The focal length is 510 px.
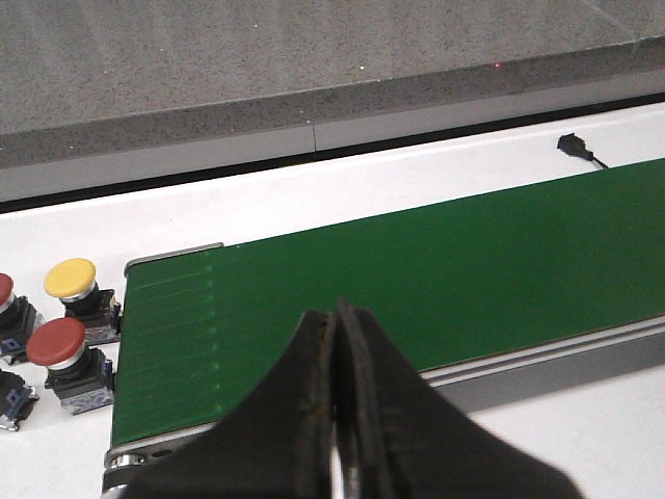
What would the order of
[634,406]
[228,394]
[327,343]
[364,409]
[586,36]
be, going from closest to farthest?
[364,409]
[327,343]
[228,394]
[634,406]
[586,36]

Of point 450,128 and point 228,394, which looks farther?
point 450,128

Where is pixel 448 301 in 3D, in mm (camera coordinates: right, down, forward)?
(82, 54, 362)

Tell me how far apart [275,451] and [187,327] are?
31.6 cm

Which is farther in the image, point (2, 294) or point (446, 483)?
point (2, 294)

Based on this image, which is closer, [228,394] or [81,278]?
[228,394]

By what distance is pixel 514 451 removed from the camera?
6.5cm

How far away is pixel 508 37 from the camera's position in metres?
0.594

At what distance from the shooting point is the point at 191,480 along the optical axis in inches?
2.25

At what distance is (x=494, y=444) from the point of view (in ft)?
0.218

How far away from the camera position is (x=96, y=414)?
1.289ft

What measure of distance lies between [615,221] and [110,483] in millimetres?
396

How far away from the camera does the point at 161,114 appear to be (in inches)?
20.81

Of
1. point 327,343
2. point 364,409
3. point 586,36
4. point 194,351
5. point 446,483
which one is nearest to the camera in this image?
point 446,483

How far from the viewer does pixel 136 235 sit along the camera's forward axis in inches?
21.06

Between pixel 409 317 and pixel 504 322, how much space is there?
63mm

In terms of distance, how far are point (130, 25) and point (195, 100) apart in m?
0.244

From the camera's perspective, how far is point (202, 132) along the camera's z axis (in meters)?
0.553

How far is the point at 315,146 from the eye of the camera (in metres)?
0.600

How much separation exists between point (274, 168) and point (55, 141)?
23.0cm

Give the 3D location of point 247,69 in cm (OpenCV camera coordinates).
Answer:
(-9.7, -17.8, 58.0)

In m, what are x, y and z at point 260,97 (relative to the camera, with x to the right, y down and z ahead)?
(-0.077, -0.136, 0.536)

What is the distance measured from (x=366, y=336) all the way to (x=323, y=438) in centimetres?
3.1
